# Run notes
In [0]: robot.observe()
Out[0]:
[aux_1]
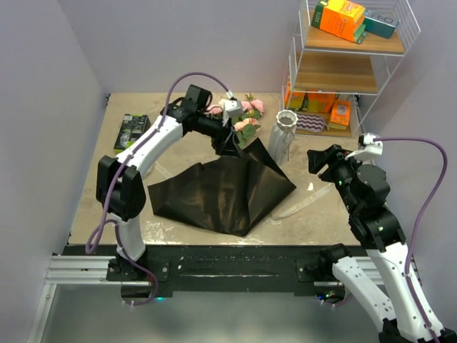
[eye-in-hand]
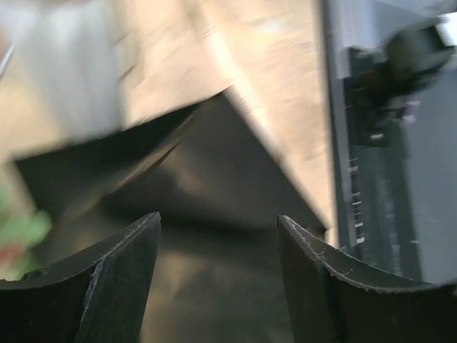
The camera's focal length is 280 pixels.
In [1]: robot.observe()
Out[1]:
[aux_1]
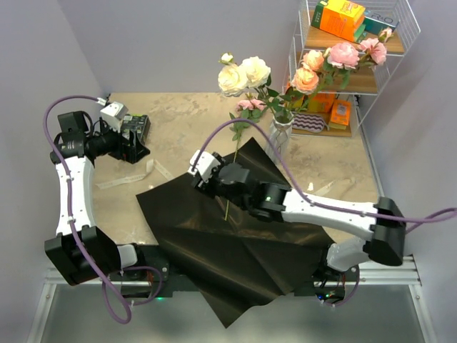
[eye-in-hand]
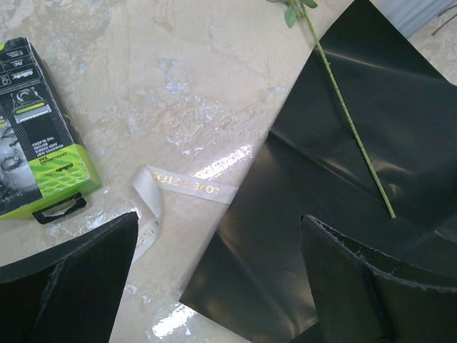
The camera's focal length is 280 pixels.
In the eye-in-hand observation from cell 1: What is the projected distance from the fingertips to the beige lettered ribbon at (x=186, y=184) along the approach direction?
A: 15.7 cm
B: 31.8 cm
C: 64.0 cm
A: 15.7 cm
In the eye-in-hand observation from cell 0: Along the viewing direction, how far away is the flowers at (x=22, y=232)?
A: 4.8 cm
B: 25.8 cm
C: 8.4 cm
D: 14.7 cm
B: 25.8 cm
